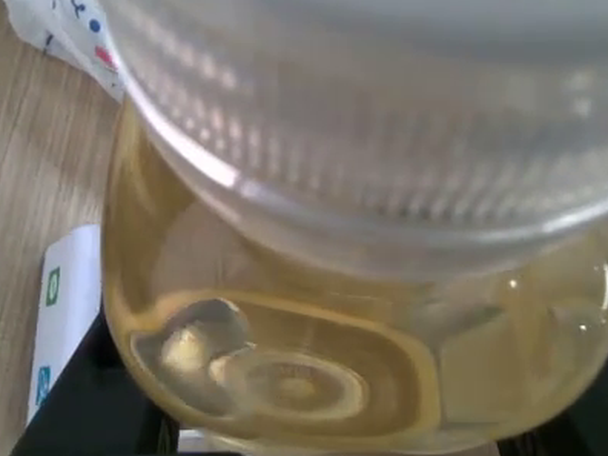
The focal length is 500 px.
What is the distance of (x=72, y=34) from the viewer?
0.247 m

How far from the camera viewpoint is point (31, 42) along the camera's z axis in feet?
0.910

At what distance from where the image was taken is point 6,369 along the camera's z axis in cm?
22.9

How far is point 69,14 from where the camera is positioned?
0.237 m

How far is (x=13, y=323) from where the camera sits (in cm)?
23.6

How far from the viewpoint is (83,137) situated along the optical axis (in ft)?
0.940

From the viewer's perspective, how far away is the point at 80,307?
0.688 ft

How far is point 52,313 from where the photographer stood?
222mm
